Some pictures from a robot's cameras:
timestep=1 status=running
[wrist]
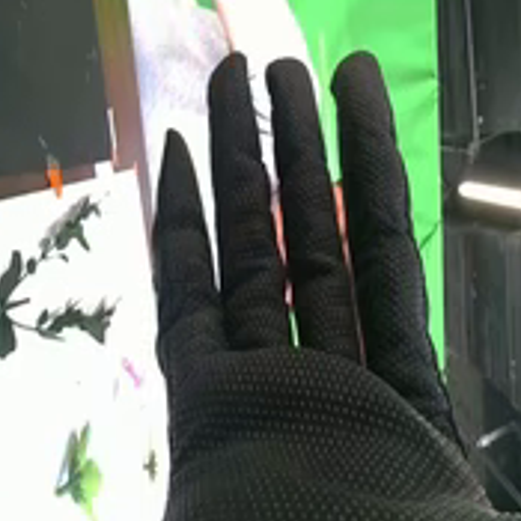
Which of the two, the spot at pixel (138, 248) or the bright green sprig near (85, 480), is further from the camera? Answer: spot at pixel (138, 248)
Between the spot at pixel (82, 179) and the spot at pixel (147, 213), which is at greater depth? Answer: spot at pixel (147, 213)
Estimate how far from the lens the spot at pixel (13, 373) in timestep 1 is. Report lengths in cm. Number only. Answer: 19.4
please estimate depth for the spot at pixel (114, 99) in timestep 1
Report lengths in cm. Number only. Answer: 37.1
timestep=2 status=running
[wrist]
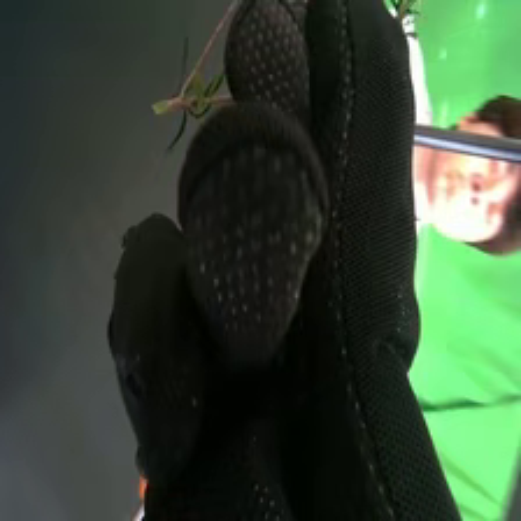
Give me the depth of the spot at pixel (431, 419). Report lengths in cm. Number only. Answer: 109.3
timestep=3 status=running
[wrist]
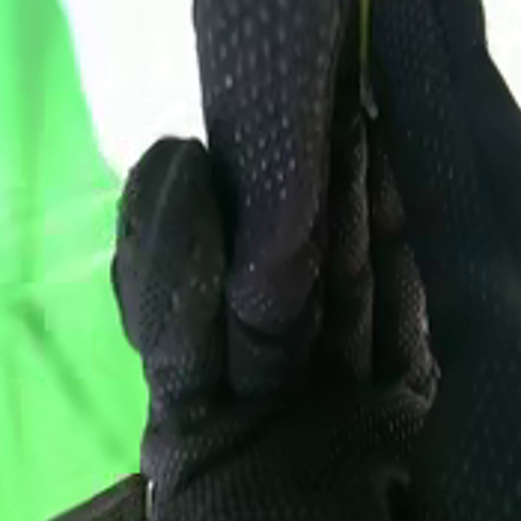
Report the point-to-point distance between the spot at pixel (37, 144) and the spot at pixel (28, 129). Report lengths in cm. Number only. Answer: 2.7
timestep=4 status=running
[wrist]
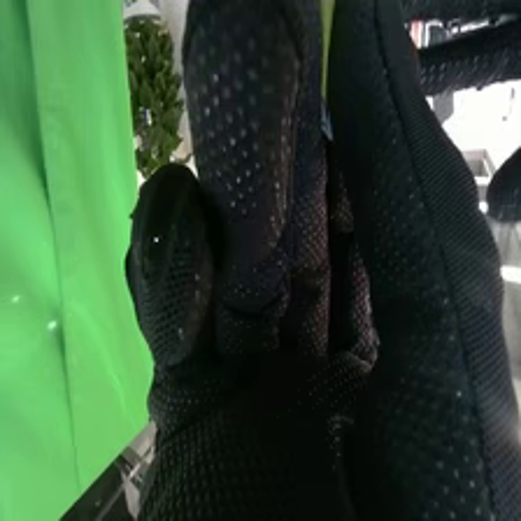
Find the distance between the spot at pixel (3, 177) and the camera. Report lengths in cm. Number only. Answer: 90.8
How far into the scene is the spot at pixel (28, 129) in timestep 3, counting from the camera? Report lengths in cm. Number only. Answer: 89.9
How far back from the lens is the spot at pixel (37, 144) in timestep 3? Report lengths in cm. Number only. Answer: 91.4
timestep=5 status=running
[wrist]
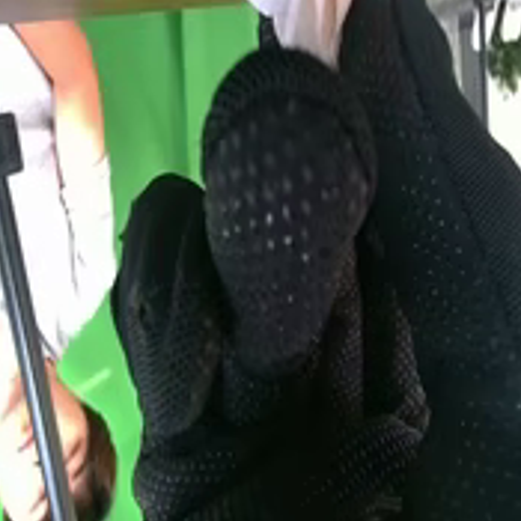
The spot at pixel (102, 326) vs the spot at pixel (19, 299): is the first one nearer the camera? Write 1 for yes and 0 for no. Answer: 0
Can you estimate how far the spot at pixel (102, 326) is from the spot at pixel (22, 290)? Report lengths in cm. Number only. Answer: 74.9
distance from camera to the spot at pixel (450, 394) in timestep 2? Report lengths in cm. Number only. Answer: 105.9
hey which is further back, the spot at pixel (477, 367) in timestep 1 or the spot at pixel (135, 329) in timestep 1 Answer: spot at pixel (477, 367) in timestep 1
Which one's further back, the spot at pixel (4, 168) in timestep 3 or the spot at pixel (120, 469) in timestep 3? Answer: spot at pixel (120, 469) in timestep 3
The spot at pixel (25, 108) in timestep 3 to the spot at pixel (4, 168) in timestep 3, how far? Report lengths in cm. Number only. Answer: 10.0
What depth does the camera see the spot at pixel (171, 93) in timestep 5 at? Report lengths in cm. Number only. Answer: 117.4
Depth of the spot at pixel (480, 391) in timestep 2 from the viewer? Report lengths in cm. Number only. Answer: 102.2
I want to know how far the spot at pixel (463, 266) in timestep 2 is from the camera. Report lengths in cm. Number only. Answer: 101.5
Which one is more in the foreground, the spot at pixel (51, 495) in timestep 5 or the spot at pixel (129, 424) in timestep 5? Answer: spot at pixel (51, 495) in timestep 5
